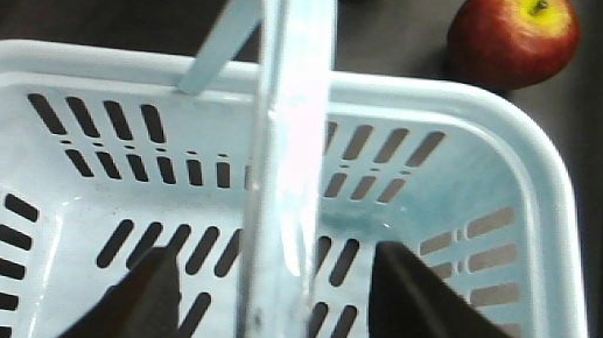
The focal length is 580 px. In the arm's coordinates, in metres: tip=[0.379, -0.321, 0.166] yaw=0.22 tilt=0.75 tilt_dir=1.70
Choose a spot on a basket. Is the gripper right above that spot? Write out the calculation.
Basket: pixel (71, 159)
Where the gripper would land: (279, 287)
Offset right in the image ≈ -0.096 m
Offset up in the image ≈ 0.094 m
Image right, in the arm's axes = (cos(yaw), sin(yaw)) = (cos(0.22), sin(0.22)) = (0.976, 0.218)
Image up, in the arm's axes = (-sin(yaw), cos(yaw)) = (-0.218, 0.976)
Move = offset right × image right + offset up × image up = -0.096 × (0.976, 0.218) + 0.094 × (-0.218, 0.976) = (-0.114, 0.071) m
New position = tip + move = (0.379, -0.321) + (-0.114, 0.071) = (0.265, -0.250) m
Length of the move = √((-0.114)² + 0.071²) = 0.134 m
Lined up (within 0.02 m)? 0.134 ≥ 0.02, so no
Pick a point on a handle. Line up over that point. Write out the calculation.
Handle: pixel (296, 9)
Where the gripper would land: (279, 287)
Offset right in the image ≈ 0.003 m
Offset up in the image ≈ 0.064 m
Image right, in the arm's axes = (cos(yaw), sin(yaw)) = (cos(0.22), sin(0.22)) = (0.976, 0.218)
Image up, in the arm's axes = (-sin(yaw), cos(yaw)) = (-0.218, 0.976)
Move = offset right × image right + offset up × image up = 0.003 × (0.976, 0.218) + 0.064 × (-0.218, 0.976) = (-0.011, 0.063) m
New position = tip + move = (0.379, -0.321) + (-0.011, 0.063) = (0.368, -0.258) m
Length of the move = √((-0.011)² + 0.063²) = 0.064 m
Lined up already (within 0.02 m)? 0.064 ≥ 0.02, so no
